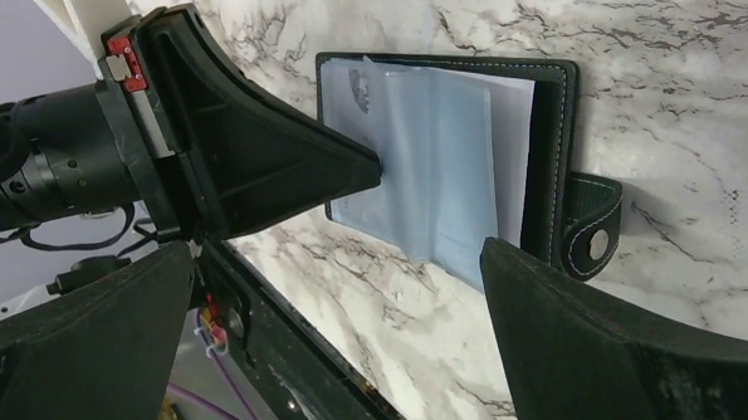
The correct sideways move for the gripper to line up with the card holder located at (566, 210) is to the right.
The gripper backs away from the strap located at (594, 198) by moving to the left.
